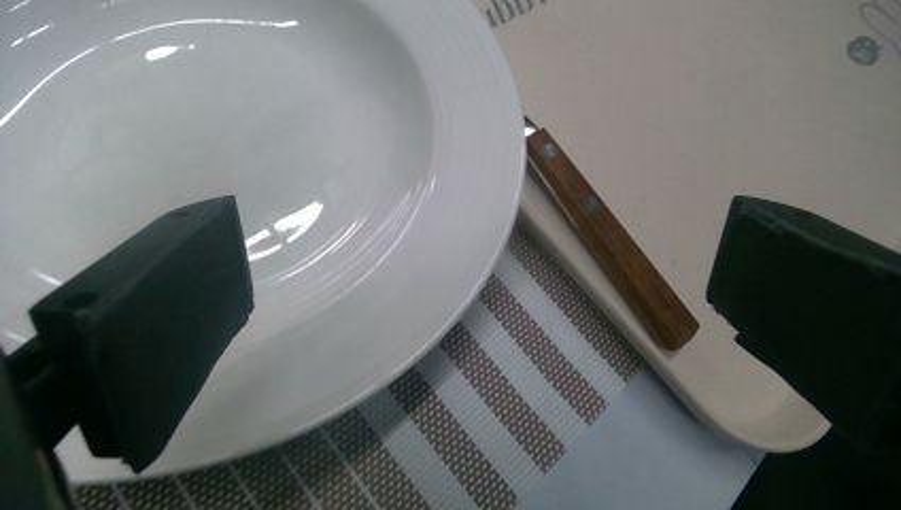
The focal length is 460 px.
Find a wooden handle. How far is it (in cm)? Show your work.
Location: (655, 302)
Opposite edges: (591, 252), (621, 228)
Apparent size = sqrt((621 - 591)**2 + (252 - 228)**2) = 38 px
Actual size ~ 1.5 cm
Distance = focal length * actual size / apparent size = 460 * 1.5 / 38 = 18.2 cm
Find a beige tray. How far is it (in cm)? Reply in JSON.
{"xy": [704, 100], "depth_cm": 23.2}
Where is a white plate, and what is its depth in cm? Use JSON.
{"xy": [326, 109], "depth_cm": 18.1}
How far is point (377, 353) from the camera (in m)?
0.120
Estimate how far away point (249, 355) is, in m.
0.118
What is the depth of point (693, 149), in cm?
21.8
